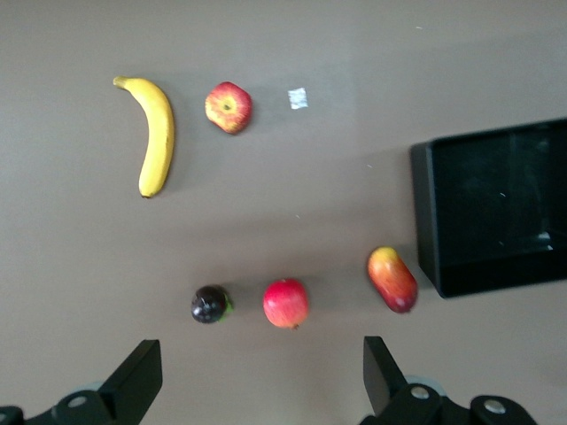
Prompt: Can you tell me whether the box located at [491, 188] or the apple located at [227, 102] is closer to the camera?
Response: apple

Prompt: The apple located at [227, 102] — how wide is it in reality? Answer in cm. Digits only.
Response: 6.7

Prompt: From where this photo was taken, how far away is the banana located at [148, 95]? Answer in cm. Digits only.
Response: 51.9

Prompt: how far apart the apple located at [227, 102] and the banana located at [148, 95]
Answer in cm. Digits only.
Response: 13.0

